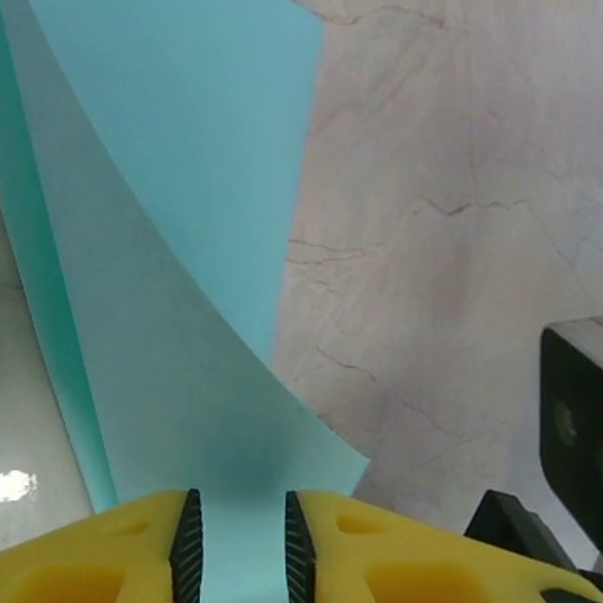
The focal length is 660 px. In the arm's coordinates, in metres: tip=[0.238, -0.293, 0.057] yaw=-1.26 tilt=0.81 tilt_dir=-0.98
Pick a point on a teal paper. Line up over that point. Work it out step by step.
Teal paper: at (163, 71)
Where the gripper would land: (87, 431)
Offset right in the image ≈ 0.018 m
Offset up in the image ≈ 0.063 m
Image right, in the arm's axes = (cos(yaw), sin(yaw)) = (cos(-1.26), sin(-1.26)) = (0.306, -0.952)
Image up, in the arm's axes = (-sin(yaw), cos(yaw)) = (0.952, 0.306)
Move = offset right × image right + offset up × image up = 0.018 × (0.306, -0.952) + 0.063 × (0.952, 0.306) = (0.065, 0.002) m
New position = tip + move = (0.238, -0.293) + (0.065, 0.002) = (0.303, -0.291) m
Distance to move = √(0.065² + 0.002²) = 0.065 m
Lined up to begin with (within 0.02 m)? 0.065 ≥ 0.02, so no
